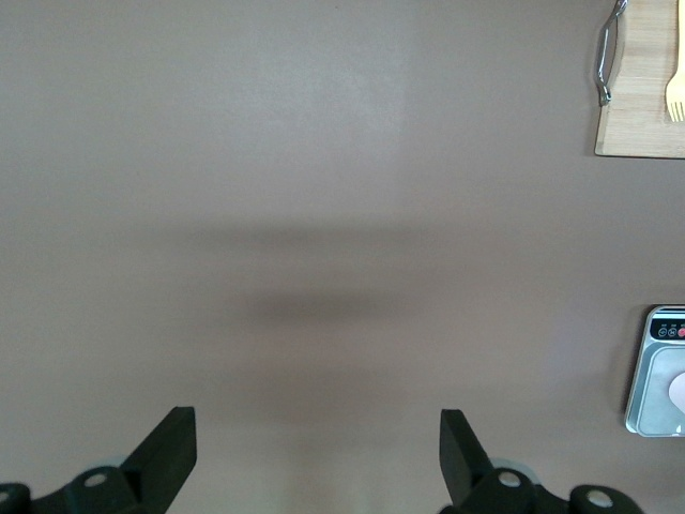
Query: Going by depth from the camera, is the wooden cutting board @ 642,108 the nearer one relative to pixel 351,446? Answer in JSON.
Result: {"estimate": true}
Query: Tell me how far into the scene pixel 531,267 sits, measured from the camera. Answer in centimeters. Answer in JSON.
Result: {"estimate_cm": 55.4}
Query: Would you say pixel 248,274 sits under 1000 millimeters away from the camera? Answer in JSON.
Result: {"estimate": true}
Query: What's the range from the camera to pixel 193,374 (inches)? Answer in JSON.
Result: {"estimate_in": 22.2}
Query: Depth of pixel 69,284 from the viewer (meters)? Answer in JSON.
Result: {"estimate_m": 0.521}
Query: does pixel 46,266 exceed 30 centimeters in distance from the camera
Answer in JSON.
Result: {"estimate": true}
